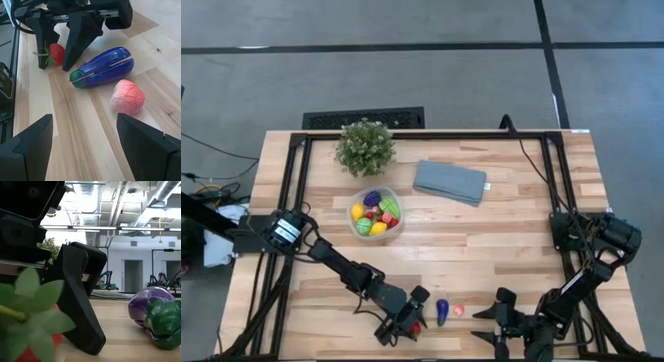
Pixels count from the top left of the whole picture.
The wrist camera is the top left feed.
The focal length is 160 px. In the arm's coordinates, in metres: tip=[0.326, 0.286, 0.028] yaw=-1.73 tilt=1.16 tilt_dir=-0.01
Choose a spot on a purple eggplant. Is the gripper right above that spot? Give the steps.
Purple eggplant: at (105, 67)
Where the gripper would land: (100, 148)
Offset right in the picture ≈ 0.021 m
Offset up in the picture ≈ 0.077 m
Picture right, in the arm's axes = (cos(yaw), sin(yaw)) = (cos(-1.73), sin(-1.73)) = (-0.159, -0.987)
Picture up, in the arm's axes = (-sin(yaw), cos(yaw)) = (0.987, -0.159)
Move = offset right · picture right + offset up · picture up = 0.021 · (-0.159, -0.987) + 0.077 · (0.987, -0.159) = (0.073, -0.033) m
Target = tip + move = (0.326, 0.286) + (0.073, -0.033) = (0.399, 0.253) m
Distance to move = √(0.073² + (-0.033)²) = 0.080 m
Lined up (within 0.02 m)? 0.080 ≥ 0.02, so no
